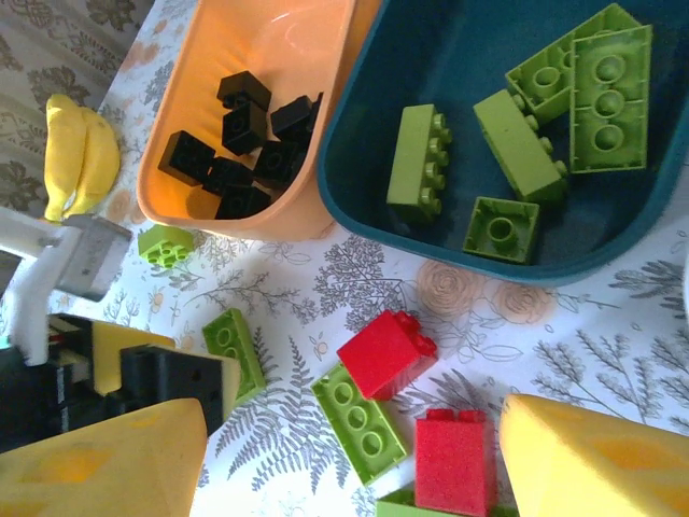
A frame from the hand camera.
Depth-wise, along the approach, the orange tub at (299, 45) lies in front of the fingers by 342 millimetres.
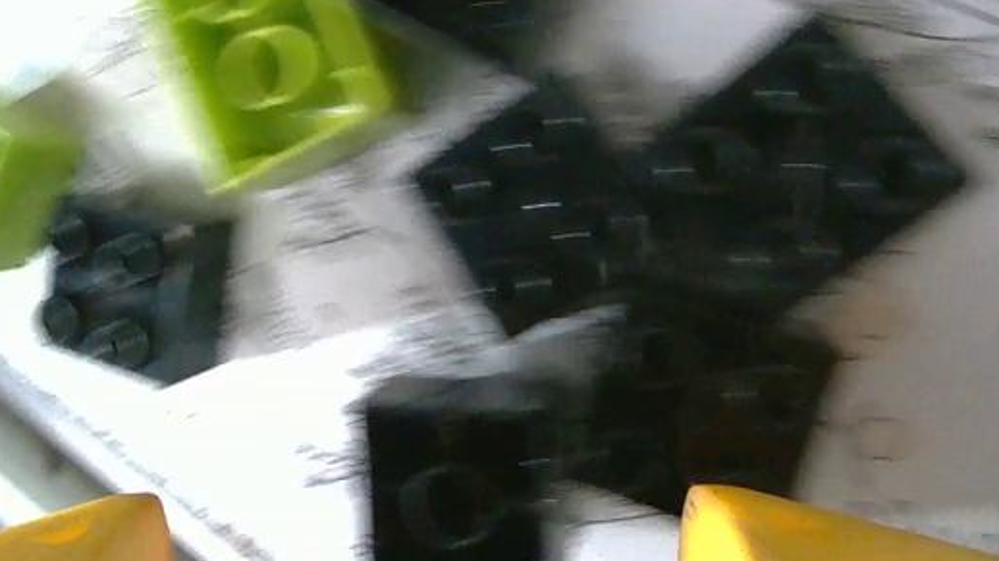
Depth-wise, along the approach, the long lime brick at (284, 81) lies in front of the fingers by 57 millimetres.
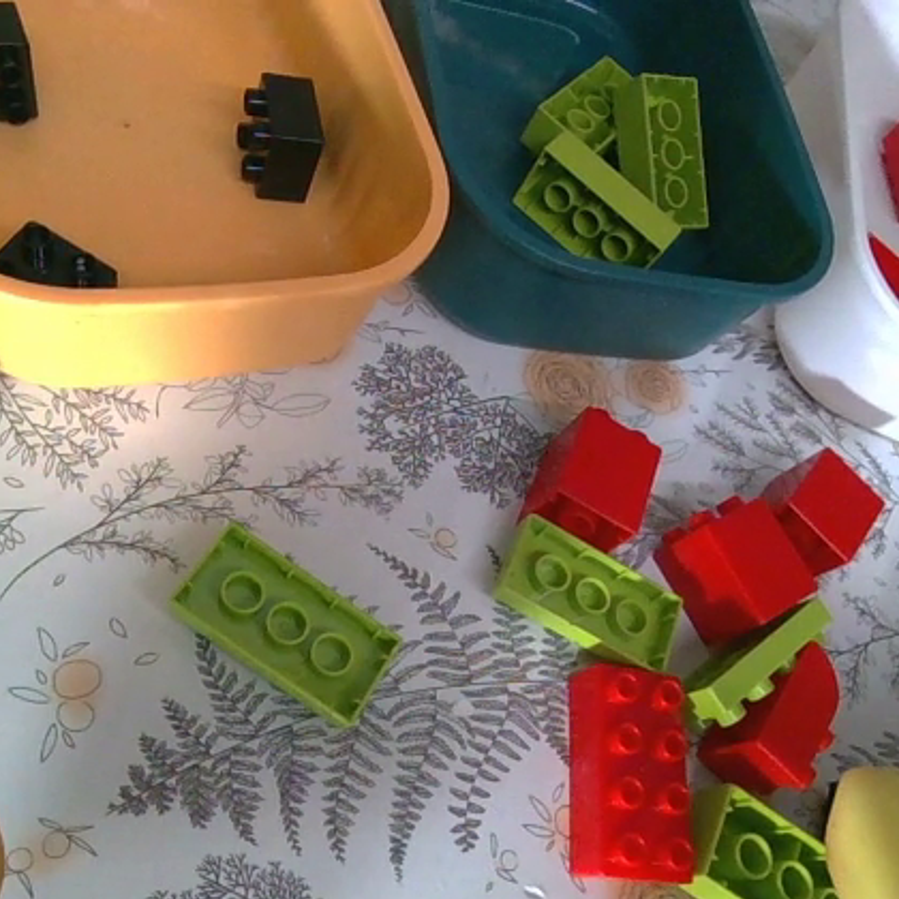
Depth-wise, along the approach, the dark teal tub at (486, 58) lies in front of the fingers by 380 millimetres.
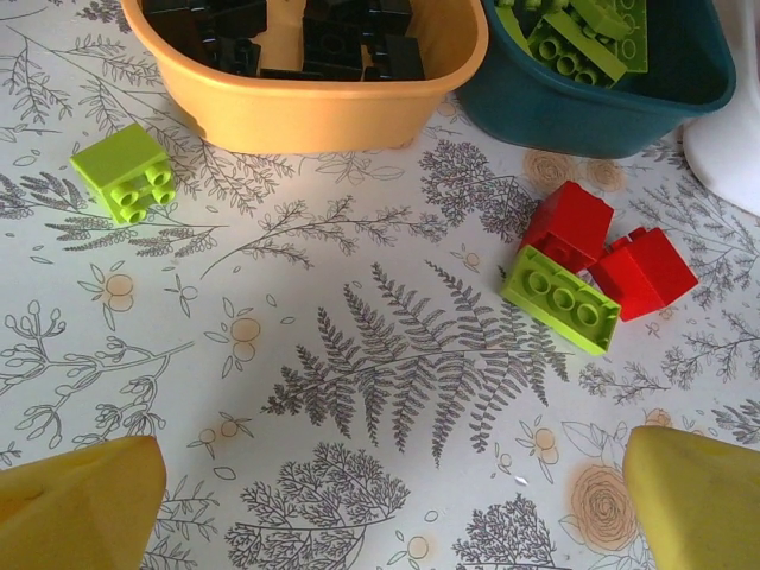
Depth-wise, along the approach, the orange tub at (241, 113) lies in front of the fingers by 138 millimetres.
